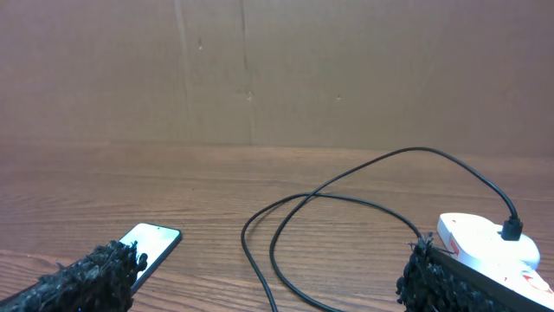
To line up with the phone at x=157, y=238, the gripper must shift left.
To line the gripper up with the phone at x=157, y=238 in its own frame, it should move 15.8 cm left and 18.7 cm down.
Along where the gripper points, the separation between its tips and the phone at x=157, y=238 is 22.2 cm.
